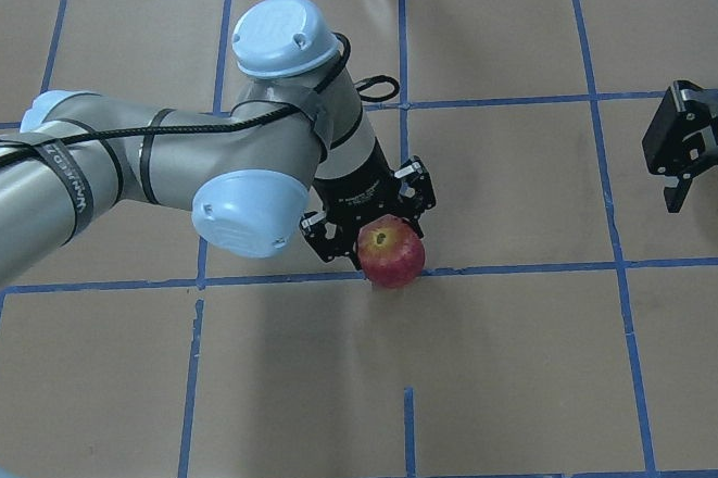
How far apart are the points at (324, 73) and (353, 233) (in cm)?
22.1
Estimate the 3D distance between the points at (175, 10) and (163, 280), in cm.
42.6
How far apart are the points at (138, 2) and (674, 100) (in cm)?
86.7
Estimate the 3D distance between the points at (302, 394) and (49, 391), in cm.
28.6
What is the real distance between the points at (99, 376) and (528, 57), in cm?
66.6
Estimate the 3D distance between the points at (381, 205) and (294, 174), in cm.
21.5
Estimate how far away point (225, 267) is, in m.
0.902
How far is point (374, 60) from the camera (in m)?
1.016
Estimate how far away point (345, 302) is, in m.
0.873
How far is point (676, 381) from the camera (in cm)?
81.4
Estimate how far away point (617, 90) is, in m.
0.975
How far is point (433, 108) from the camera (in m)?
0.982
